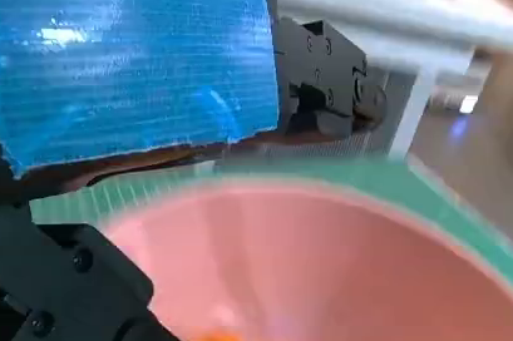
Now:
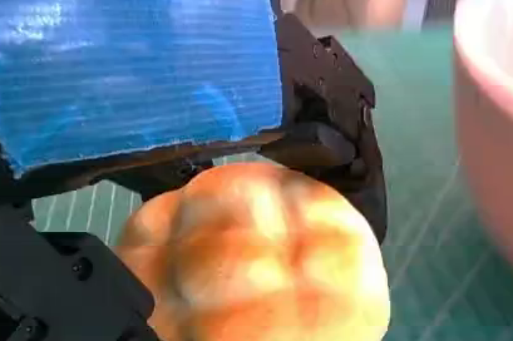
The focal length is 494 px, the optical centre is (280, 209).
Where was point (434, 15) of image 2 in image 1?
hidden
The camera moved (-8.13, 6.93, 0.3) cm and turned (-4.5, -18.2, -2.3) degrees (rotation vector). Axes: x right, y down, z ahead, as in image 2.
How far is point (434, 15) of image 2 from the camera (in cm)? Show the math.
Match in image 1: hidden, so can't triangulate
Estimated depth ≈ 99.0 cm
